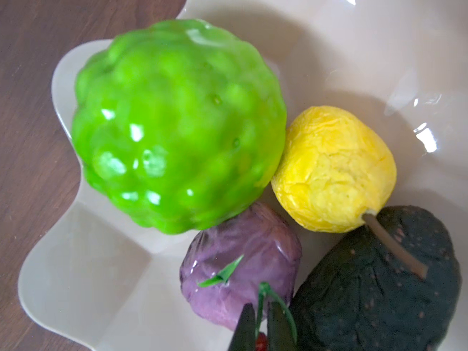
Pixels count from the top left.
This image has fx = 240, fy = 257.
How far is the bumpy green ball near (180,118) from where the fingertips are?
About 0.075m
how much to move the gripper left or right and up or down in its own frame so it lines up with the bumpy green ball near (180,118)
0.023m to the left, 0.070m up
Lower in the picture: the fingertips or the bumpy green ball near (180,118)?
The fingertips
